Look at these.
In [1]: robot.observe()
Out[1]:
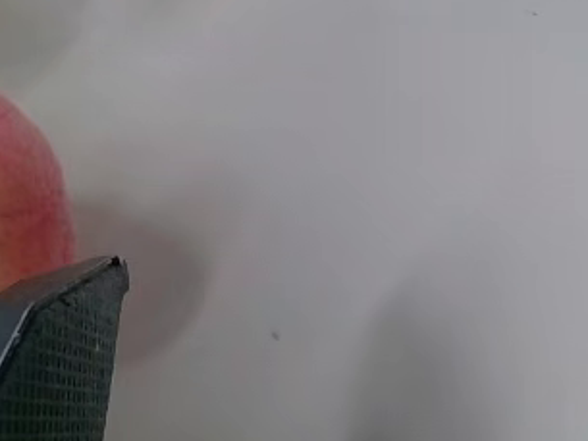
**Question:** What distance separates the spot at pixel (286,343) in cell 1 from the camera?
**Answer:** 17 cm

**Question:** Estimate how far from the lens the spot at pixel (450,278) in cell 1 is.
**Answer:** 18 cm

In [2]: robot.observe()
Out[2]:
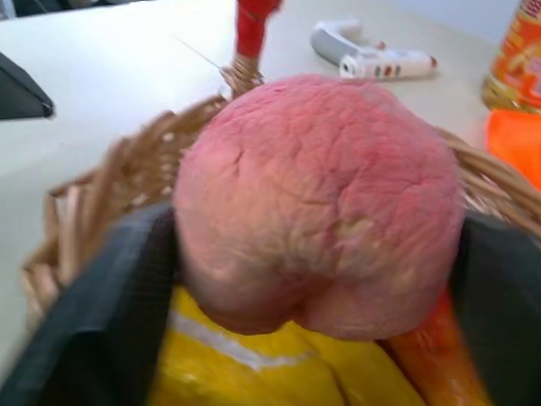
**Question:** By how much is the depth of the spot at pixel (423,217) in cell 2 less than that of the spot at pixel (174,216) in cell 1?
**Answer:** 13 cm

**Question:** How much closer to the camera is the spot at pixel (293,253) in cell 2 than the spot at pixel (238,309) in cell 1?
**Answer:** 11 cm

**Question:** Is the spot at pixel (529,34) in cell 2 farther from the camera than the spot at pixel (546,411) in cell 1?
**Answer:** Yes

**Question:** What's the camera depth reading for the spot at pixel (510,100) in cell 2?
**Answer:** 41 cm

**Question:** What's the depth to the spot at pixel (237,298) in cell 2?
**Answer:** 8 cm

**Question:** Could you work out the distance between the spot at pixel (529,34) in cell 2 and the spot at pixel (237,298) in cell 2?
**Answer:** 43 cm

